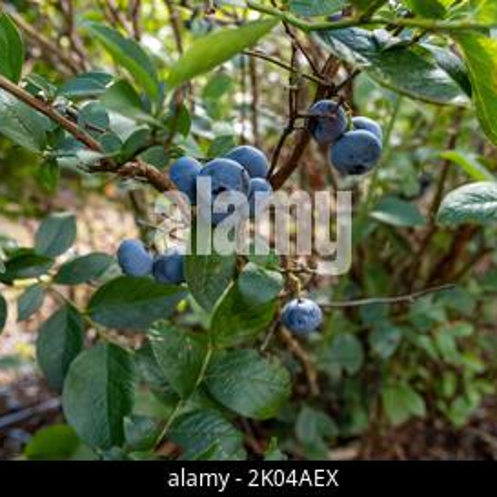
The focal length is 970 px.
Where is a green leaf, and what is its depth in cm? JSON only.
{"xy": [399, 64], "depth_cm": 23.3}
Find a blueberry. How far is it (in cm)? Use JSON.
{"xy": [221, 188], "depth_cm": 24.8}
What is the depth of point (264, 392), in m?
0.32
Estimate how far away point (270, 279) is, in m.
0.28
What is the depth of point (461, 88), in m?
0.24
